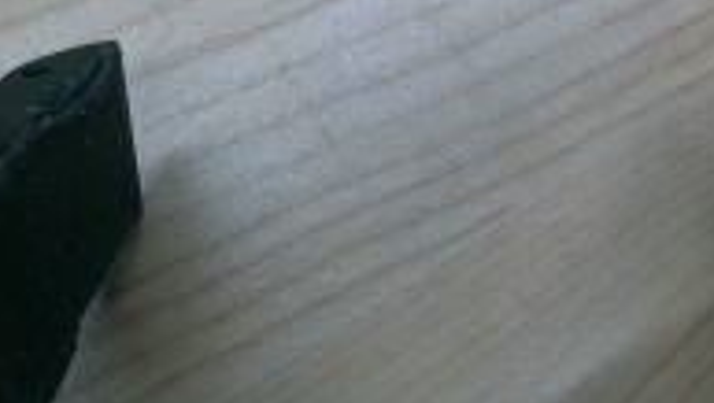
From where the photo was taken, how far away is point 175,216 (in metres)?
0.10

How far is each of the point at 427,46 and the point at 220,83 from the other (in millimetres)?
29

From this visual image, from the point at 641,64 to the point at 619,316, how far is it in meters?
0.04

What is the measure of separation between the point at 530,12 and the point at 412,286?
0.04m

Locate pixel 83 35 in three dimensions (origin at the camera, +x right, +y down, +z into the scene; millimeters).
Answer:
(-38, -23, 112)

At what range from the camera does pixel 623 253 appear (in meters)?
0.10

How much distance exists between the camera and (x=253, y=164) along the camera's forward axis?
0.345ft

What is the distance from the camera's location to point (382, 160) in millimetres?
105

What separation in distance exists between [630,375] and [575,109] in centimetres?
3.5

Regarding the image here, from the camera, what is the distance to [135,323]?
0.326 feet

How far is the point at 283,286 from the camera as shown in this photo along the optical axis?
0.329 feet

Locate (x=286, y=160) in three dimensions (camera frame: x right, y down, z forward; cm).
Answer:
(-0.9, -0.5, 10.5)

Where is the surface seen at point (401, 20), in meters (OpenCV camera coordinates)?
(0.006, -0.026, 0.111)

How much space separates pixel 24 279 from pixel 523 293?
0.185 feet

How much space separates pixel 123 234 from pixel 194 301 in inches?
0.46

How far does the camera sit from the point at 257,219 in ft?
0.34

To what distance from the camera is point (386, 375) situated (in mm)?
97

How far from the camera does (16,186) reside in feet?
0.23
